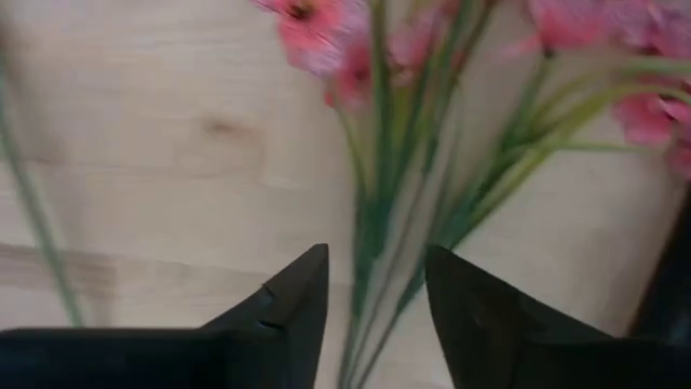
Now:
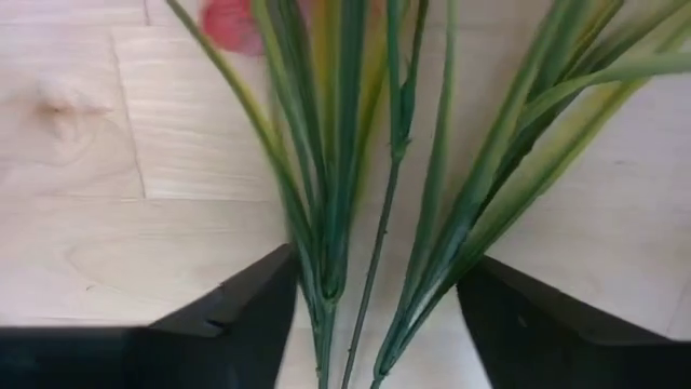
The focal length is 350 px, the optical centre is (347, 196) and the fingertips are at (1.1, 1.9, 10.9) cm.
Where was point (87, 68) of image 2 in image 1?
[250, 105]
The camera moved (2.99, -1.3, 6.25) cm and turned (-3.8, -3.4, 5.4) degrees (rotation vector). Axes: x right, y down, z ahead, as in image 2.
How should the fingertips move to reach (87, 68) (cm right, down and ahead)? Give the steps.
In image 1: (250, 105)
Lens distortion: small
With the camera's turn undone = (250, 105) rotated by (3.8, 3.4, -5.4) degrees = (261, 90)
Shift in x = 261 - 87 = 174 px
Pixels from centre = 261 - 347 = -86 px
Depth = (focal length * move right - pixels from centre * move ahead) / shift = (350 * 2.99 - (-86) * 6.25) / 174 = (1046.5 - (-537.5)) / 174 = 1584 / 174 = 9.1 cm
Right of the camera = (x - centre x) * depth / focal length = (87 - 347) * 9.1 / 350 = -6.8 cm
Down from the camera = (y - centre y) * depth / focal length = (68 - 196) * 9.1 / 350 = -3.3 cm
Offset = (right, down, depth) - fingertips = (-6.8, -3.3, 9.1) - (1.1, 1.9, 10.9) = (-7.9, -5.2, -1.8) cm
Between the fingers? no
